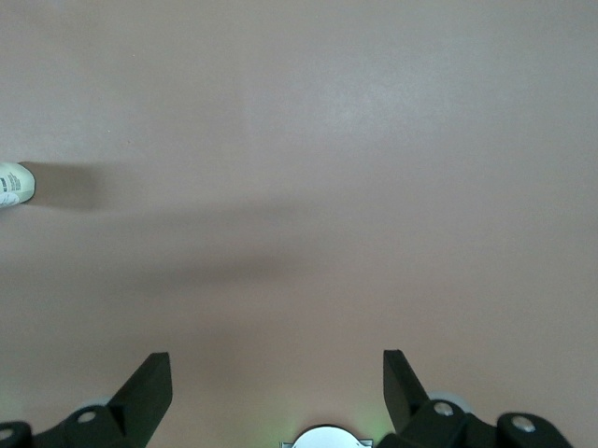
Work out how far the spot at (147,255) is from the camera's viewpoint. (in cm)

65.1 cm.

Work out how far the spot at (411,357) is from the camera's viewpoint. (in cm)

68.4 cm.

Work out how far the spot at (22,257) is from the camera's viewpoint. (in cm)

65.7 cm.

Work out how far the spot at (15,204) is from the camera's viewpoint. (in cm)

62.1 cm.

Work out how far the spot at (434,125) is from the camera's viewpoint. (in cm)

58.6 cm.

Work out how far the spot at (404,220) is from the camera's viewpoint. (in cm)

62.4 cm.

